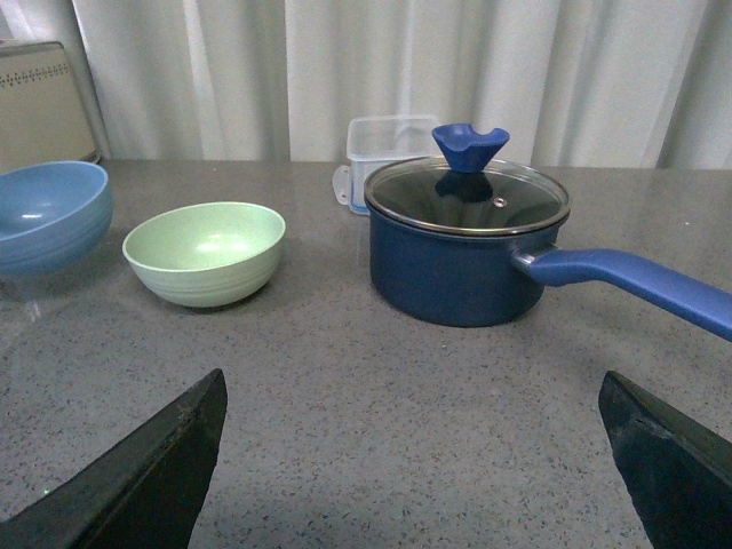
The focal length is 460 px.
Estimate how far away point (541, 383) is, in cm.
31.1
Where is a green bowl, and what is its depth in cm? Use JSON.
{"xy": [209, 254], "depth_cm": 44.4}
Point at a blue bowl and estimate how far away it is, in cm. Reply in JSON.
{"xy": [54, 203], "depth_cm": 45.4}
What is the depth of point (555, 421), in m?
0.28
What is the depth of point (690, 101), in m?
0.70
